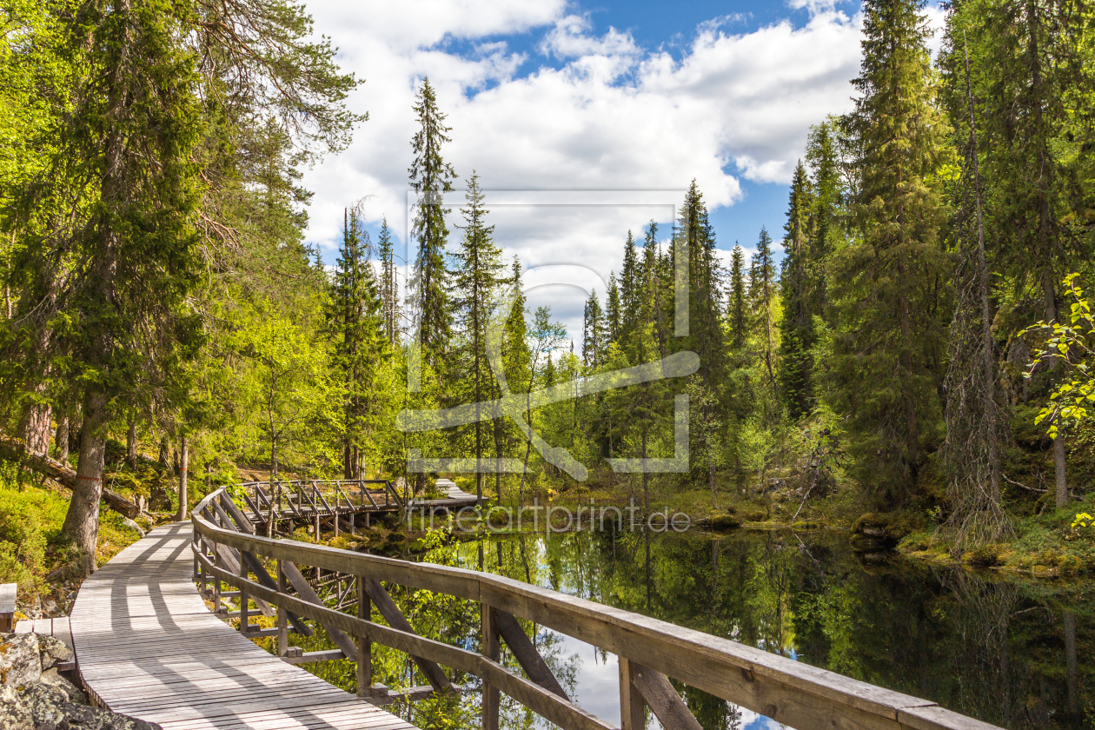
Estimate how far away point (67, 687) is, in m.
5.305
